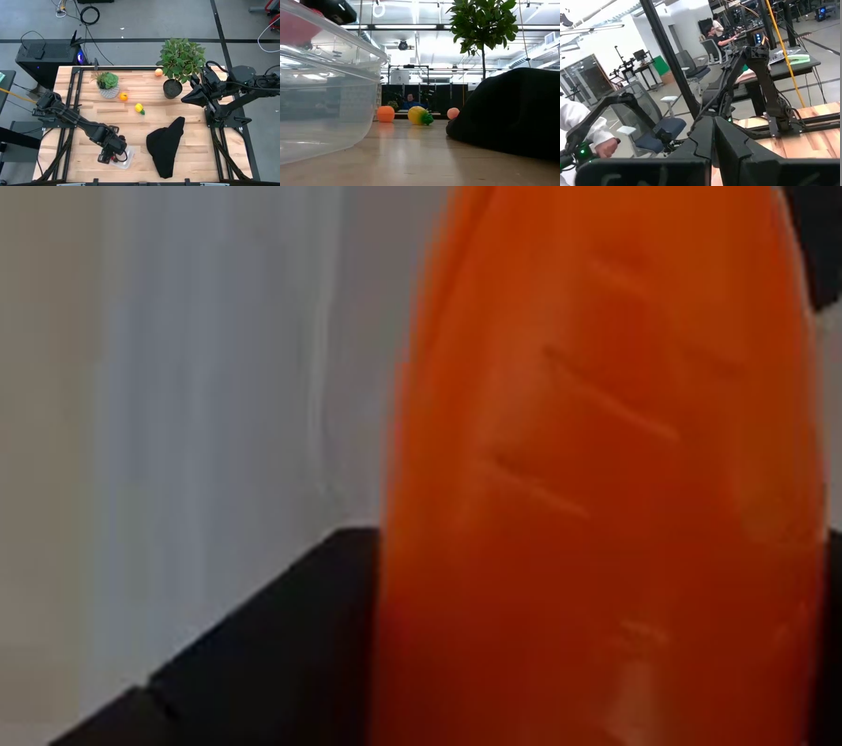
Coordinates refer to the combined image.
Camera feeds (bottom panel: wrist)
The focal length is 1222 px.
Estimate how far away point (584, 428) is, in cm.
8.5
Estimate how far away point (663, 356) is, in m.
0.085
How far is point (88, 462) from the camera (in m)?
0.208
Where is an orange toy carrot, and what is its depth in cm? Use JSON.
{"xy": [603, 455], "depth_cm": 8.6}
